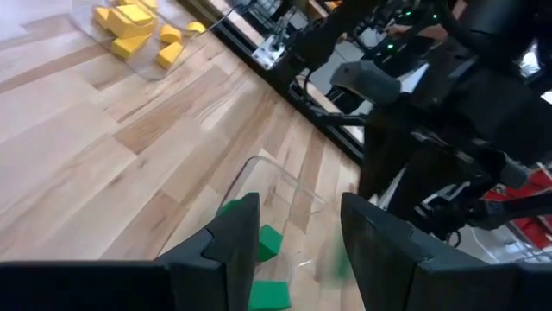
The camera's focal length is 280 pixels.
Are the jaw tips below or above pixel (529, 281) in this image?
above
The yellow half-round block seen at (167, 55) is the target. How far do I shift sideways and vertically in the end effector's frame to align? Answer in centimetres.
18.5 centimetres left and 5.7 centimetres up
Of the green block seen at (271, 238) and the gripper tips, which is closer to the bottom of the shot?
the green block seen at (271, 238)
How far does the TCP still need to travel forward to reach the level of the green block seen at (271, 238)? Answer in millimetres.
around 203 millimetres
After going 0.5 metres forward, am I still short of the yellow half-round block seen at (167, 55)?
no
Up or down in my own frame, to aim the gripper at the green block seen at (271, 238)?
down
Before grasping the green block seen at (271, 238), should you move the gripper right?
no
